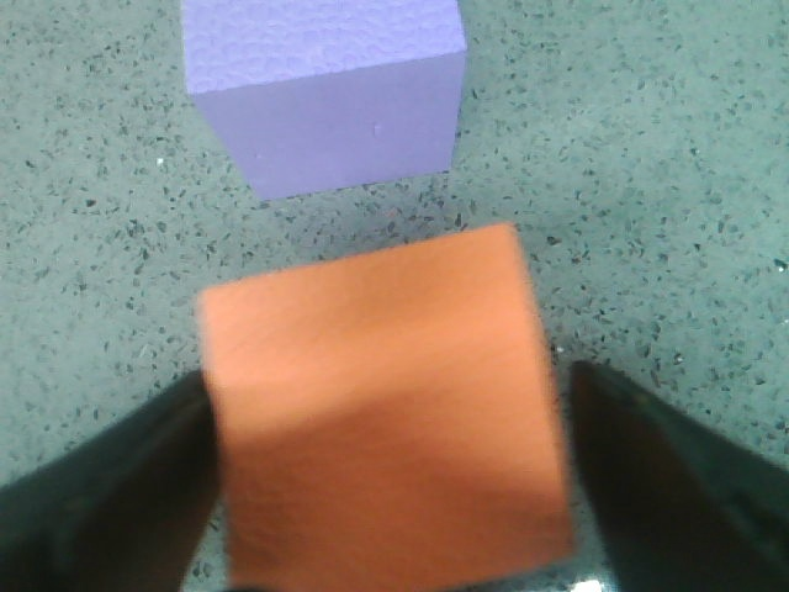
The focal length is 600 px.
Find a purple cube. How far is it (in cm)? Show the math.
Pixel: (322, 93)
Endpoints: (194, 99), (459, 99)
Size in the image = 459 − 194 = 265 px
Real size ≈ 6.0 cm
Distance from the camera = focal length × real size ÷ size in the image = 600 × 6.0 ÷ 265 = 13.6 cm
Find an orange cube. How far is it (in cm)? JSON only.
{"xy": [382, 387], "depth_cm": 10.7}
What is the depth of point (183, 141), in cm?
19.4
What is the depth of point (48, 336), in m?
0.177
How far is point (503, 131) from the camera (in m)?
0.189
